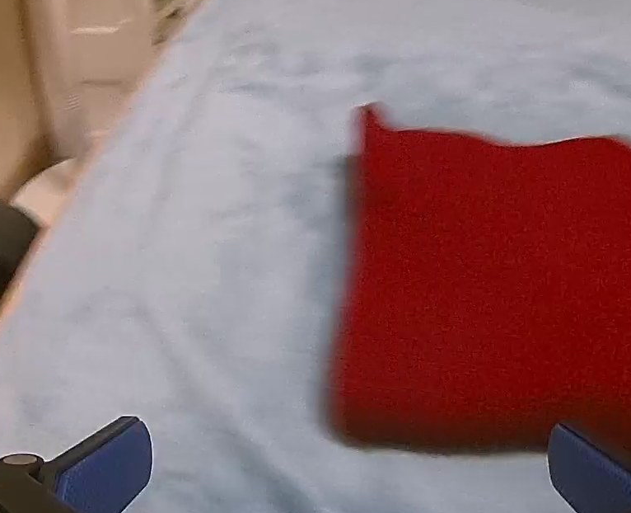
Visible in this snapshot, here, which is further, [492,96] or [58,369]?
[492,96]

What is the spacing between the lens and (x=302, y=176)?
48.2 centimetres

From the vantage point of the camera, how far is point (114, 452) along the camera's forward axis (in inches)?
4.69

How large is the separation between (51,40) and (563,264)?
80.6 cm

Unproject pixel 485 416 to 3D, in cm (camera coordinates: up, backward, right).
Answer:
(-8.2, -30.0, 8.7)

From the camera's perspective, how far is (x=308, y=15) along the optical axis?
28.79 inches

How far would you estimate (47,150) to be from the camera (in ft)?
3.84

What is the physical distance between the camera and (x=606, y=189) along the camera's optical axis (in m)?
0.46

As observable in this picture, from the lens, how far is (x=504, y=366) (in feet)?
1.04

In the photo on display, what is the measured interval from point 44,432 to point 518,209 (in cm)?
34.2

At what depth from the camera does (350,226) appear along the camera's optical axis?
441 mm

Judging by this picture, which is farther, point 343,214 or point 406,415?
point 343,214

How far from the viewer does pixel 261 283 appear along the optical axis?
39.5cm

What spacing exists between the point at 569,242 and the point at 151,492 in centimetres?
31.2

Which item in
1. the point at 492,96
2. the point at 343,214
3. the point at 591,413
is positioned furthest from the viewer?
the point at 492,96

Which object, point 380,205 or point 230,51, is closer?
point 380,205

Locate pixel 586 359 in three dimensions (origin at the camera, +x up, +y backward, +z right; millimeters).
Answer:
(-58, -323, 155)

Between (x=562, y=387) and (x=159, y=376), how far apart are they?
0.22 m

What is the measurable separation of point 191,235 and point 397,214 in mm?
143

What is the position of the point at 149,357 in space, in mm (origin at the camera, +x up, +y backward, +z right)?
(-58, -346, -97)

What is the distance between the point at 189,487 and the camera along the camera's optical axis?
0.938 feet

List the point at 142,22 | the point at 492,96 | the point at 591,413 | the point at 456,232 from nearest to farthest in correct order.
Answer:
1. the point at 591,413
2. the point at 456,232
3. the point at 492,96
4. the point at 142,22

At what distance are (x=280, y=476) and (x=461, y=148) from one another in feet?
0.96
